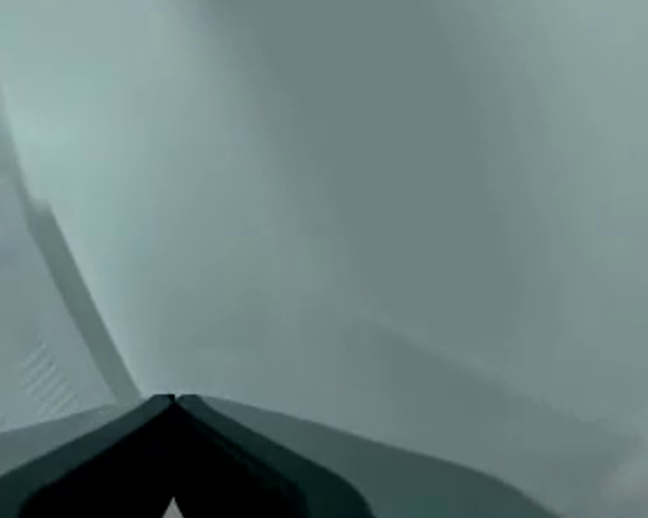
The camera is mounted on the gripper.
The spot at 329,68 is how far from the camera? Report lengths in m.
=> approximately 0.220 meters
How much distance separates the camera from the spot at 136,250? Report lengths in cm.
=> approximately 30.4 centimeters
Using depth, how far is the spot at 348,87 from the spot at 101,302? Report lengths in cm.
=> approximately 33.6 centimeters
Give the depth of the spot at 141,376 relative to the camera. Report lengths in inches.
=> approximately 15.6 inches
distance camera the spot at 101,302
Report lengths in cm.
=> approximately 34.3 centimeters
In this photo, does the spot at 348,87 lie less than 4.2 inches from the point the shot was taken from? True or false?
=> false
